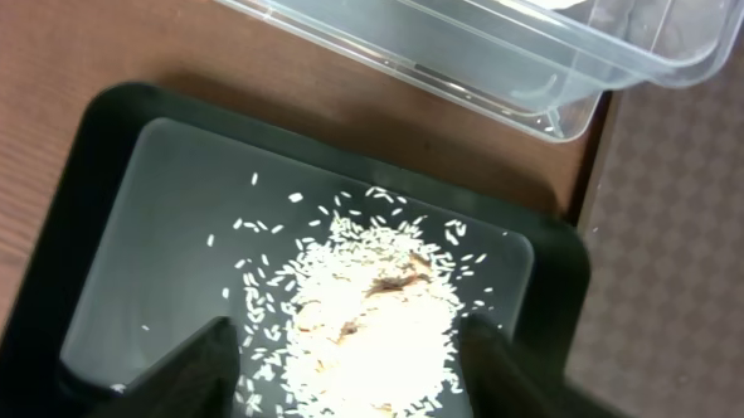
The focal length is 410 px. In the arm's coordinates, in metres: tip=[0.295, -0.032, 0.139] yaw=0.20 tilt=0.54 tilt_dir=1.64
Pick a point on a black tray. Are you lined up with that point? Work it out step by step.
Black tray: at (32, 388)
Going straight down, the gripper lands at: (323, 268)
Offset right in the image ≈ -0.155 m
Offset up in the image ≈ -0.064 m
Image right, in the arm's axes = (cos(yaw), sin(yaw)) = (cos(0.20), sin(0.20)) = (0.980, 0.199)
Image up, in the arm's axes = (-sin(yaw), cos(yaw)) = (-0.199, 0.980)
Move = offset right · image right + offset up · image up = -0.155 · (0.980, 0.199) + (-0.064) · (-0.199, 0.980) = (-0.139, -0.094) m
Target = tip + move = (0.295, -0.032) + (-0.139, -0.094) = (0.156, -0.126) m
Length of the move = √((-0.139)² + (-0.094)²) = 0.168 m
Lined up (within 0.02 m)? 0.168 ≥ 0.02, so no
